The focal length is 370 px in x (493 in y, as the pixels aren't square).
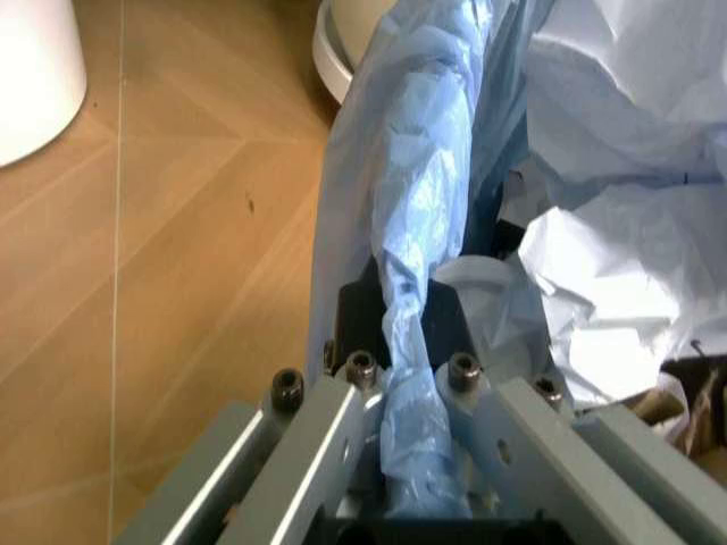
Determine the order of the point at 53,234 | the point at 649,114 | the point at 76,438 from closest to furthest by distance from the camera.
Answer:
the point at 649,114, the point at 76,438, the point at 53,234

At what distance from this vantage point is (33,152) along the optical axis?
1.683 feet

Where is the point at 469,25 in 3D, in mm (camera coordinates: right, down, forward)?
(43, -74, 142)

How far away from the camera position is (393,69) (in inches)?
5.72

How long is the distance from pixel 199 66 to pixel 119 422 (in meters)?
0.514

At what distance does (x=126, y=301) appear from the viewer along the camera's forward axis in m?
0.469

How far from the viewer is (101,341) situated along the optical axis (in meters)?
0.440

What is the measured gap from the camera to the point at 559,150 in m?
0.190

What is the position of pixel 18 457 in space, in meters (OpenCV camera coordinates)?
(-0.355, 0.139, 0.373)

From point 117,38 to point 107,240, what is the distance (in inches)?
13.69

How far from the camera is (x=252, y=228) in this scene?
57.5 centimetres

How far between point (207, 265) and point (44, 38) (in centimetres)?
29.8

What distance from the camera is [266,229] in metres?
0.582

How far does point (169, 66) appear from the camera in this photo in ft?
2.192

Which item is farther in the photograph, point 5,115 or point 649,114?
point 5,115

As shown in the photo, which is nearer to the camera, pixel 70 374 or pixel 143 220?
pixel 70 374

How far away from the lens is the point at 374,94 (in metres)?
0.149

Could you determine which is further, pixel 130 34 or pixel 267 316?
pixel 130 34

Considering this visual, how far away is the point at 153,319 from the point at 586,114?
490 millimetres

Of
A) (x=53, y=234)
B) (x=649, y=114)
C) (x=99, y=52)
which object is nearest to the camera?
(x=649, y=114)

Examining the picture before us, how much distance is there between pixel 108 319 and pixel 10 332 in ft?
0.314

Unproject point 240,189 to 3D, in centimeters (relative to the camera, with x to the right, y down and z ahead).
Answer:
(-20.0, -11.0, 59.9)

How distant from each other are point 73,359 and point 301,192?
36.7 cm
